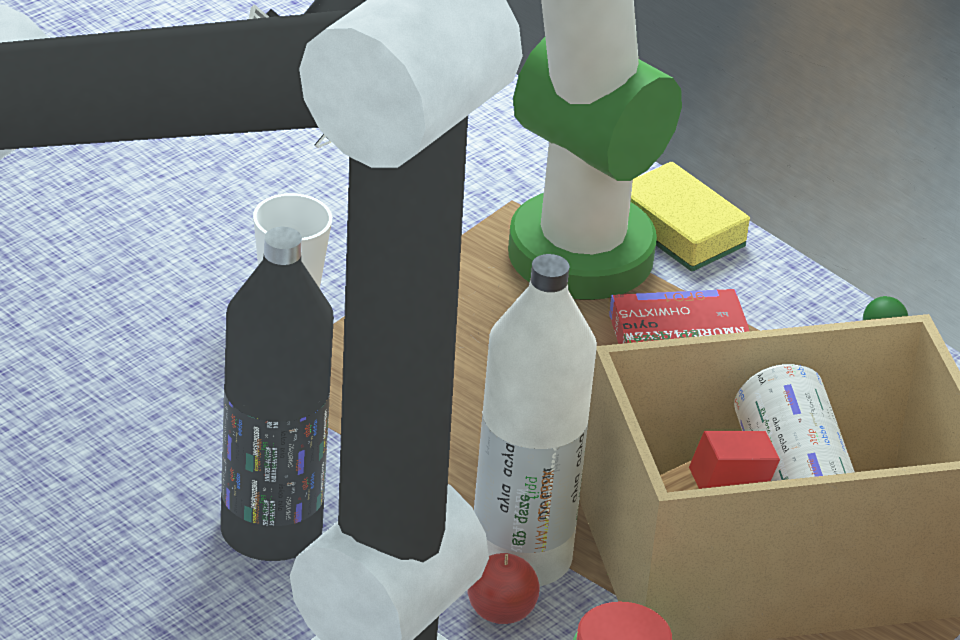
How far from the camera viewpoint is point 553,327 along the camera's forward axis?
2.73 meters

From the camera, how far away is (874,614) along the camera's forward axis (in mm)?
2860

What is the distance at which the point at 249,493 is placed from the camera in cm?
284.1

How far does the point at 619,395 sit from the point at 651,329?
0.32 m

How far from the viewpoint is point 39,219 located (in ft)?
10.62

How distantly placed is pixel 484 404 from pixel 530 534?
0.402ft

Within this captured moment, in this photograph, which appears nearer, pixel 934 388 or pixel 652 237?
pixel 934 388

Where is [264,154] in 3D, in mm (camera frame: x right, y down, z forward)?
(-213, -163, 3347)

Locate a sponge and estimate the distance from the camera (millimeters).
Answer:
[689, 216], 3253 millimeters

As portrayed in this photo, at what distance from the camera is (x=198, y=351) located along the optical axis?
3.10m

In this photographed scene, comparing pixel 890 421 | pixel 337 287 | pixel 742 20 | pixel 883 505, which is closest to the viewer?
pixel 883 505

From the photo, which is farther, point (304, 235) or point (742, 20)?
point (742, 20)

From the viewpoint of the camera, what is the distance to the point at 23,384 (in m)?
3.04

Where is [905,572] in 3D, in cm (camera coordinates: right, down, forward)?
(35.6, 21.1, 283.7)

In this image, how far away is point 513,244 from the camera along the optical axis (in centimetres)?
321.2

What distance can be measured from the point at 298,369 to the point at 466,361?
0.38 metres

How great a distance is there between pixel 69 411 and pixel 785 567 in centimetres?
66.7

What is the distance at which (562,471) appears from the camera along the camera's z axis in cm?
280.7

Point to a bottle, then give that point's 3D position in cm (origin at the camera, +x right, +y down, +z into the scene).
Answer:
[536,423], at (4.6, 8.4, 276.6)
